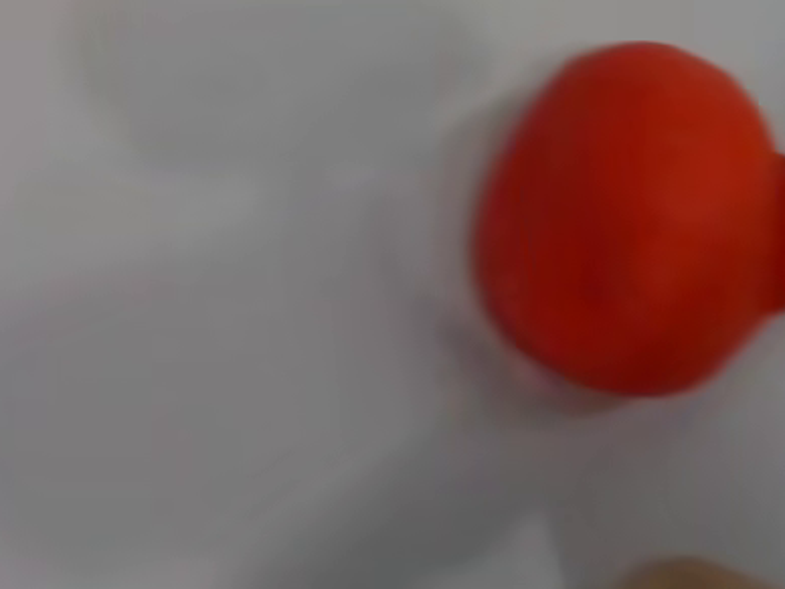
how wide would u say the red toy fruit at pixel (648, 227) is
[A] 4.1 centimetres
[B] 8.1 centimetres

[B] 8.1 centimetres

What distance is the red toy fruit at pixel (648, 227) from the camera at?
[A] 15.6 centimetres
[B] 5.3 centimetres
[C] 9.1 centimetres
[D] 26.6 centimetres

[D] 26.6 centimetres

